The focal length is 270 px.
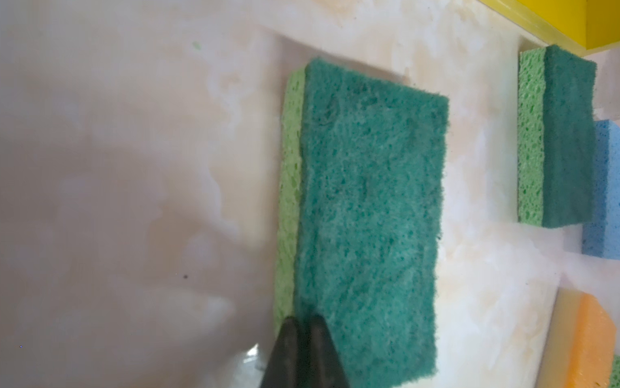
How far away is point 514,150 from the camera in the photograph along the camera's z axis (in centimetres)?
20.0

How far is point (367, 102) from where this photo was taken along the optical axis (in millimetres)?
103

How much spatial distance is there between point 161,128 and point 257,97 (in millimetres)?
35

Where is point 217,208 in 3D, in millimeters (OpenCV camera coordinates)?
(-32, 5, 94)

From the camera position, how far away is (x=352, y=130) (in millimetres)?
101

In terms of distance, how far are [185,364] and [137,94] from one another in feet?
0.271

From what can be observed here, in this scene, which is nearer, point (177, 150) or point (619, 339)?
point (177, 150)

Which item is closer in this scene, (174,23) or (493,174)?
(174,23)

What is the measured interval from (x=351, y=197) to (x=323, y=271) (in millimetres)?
27

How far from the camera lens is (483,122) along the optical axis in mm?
178

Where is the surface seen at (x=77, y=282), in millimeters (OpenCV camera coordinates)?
(-66, 23, 76)

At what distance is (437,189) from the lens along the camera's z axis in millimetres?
123

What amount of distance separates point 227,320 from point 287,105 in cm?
7.6

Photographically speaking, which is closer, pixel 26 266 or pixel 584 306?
pixel 26 266

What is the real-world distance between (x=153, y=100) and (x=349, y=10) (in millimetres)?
91

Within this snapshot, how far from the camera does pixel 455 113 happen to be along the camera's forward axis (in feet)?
0.531

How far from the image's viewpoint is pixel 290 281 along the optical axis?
98 millimetres

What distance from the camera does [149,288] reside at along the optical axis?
0.085 m

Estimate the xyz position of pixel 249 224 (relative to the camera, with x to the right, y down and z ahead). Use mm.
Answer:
(-23, 10, 100)

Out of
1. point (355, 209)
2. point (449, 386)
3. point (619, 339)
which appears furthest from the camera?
point (619, 339)

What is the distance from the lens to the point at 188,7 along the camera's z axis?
8.6 cm

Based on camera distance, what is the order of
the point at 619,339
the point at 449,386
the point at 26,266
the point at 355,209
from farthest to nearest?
the point at 619,339, the point at 449,386, the point at 355,209, the point at 26,266

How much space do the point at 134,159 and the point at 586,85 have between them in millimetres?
300
